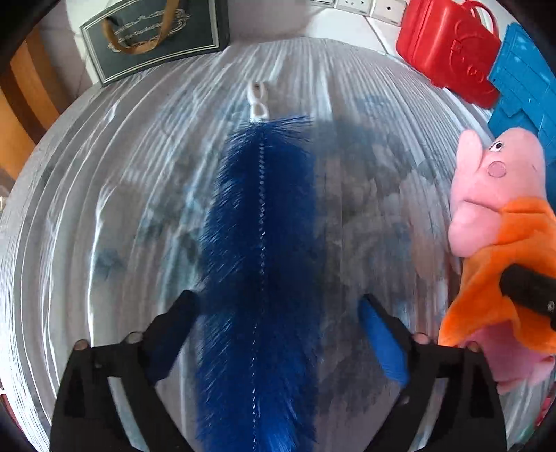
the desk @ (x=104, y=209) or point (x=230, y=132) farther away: point (x=230, y=132)
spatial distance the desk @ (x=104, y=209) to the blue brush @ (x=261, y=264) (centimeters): 13.6
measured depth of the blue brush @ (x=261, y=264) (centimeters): 12.3
